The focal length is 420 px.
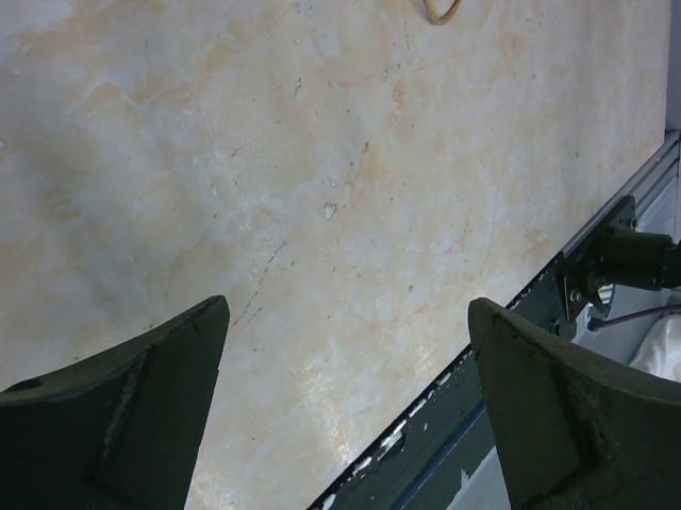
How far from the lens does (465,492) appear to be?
1.202 feet

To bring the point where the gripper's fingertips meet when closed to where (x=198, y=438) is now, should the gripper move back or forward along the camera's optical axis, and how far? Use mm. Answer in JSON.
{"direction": "back", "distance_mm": 28}

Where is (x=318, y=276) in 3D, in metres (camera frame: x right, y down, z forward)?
(-0.015, 0.012, 0.231)

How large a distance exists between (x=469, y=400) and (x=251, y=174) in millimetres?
271

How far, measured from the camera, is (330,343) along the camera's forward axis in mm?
245

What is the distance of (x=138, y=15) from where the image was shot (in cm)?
15.5

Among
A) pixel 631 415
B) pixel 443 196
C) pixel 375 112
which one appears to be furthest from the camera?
pixel 443 196

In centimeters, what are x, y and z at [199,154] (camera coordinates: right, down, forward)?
(-6.3, -4.4, 17.8)

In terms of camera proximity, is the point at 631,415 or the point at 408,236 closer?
the point at 631,415

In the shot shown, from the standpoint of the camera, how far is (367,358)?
268 mm

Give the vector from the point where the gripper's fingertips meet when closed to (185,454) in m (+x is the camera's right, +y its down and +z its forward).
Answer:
(-0.045, 0.035, -0.037)

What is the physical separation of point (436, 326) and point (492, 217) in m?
0.101

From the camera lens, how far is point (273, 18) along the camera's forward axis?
0.189 meters

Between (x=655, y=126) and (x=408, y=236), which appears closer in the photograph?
(x=408, y=236)

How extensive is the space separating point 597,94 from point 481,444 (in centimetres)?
36.7

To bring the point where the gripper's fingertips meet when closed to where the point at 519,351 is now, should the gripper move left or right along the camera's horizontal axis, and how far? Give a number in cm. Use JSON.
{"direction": "right", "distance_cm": 4.3}

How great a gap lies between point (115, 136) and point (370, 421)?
0.225m

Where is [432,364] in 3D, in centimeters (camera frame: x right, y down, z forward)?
(6.6, 8.3, 31.5)

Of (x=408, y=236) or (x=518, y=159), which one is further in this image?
(x=518, y=159)

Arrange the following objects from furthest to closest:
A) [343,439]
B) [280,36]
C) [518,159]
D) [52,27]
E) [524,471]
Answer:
[518,159] > [343,439] > [280,36] > [52,27] > [524,471]

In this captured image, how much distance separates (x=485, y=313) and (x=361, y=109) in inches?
5.72

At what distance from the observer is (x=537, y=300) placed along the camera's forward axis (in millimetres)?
408

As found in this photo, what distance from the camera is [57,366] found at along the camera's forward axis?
0.516ft

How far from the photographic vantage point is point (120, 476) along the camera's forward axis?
0.081 meters

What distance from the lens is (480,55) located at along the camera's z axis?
29.0 centimetres

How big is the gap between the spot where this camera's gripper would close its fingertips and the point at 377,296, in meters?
0.116

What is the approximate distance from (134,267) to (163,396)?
87mm
